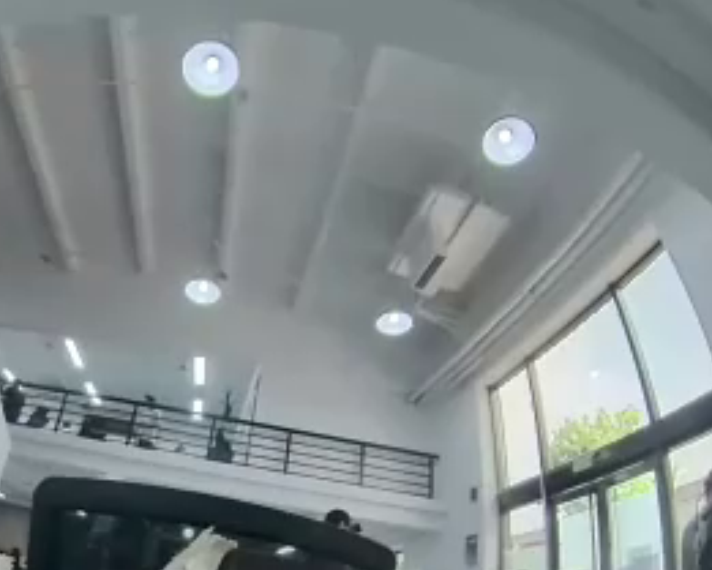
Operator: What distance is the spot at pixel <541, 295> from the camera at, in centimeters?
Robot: 511.0 centimeters.
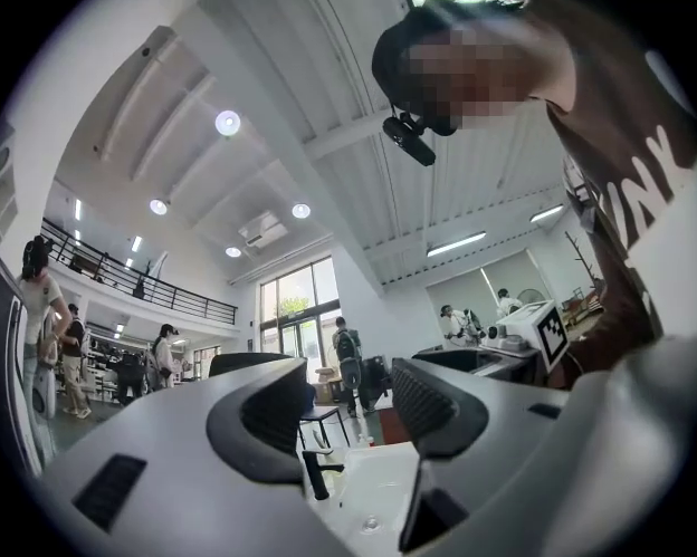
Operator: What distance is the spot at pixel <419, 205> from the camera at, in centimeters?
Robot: 219.1 centimeters.
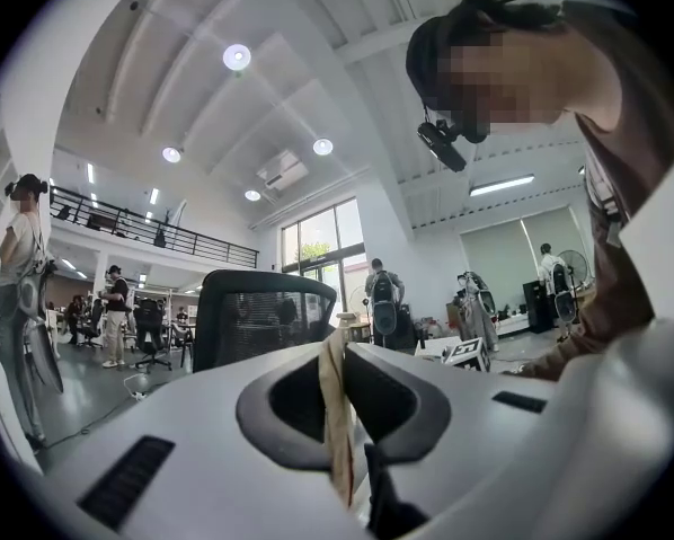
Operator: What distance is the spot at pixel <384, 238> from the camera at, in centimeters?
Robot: 416.4 centimeters.
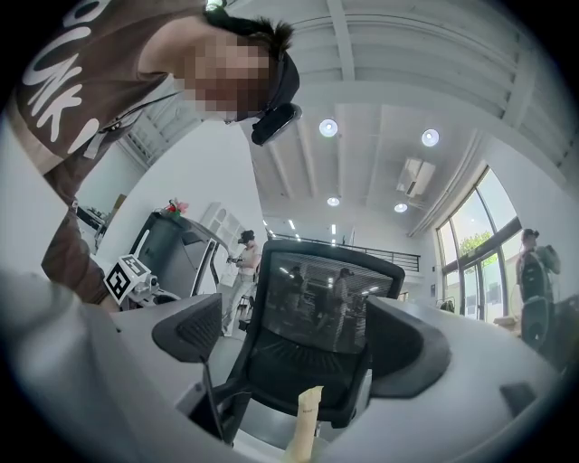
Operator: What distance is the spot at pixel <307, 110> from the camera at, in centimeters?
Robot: 339.9 centimeters.
